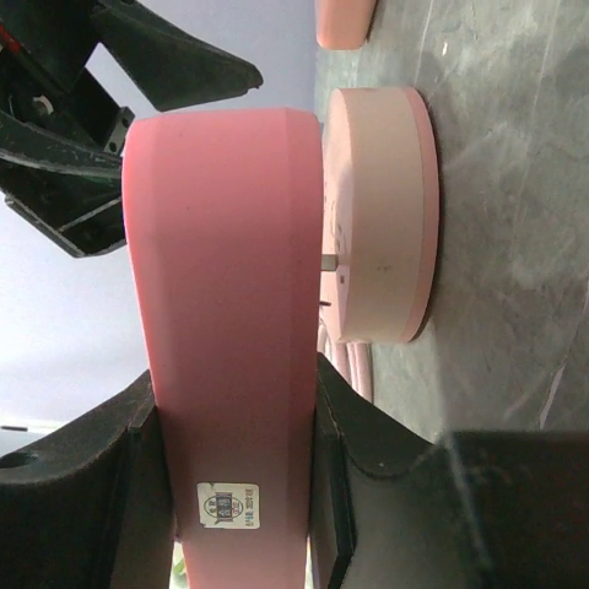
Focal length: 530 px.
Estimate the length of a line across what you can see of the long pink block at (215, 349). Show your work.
Actual size: about 2.9 cm
Edges: (149, 349), (314, 349)
Apparent size = 314 - 149 = 165 px
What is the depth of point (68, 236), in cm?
26.4
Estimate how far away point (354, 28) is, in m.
0.270
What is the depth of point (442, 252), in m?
0.172
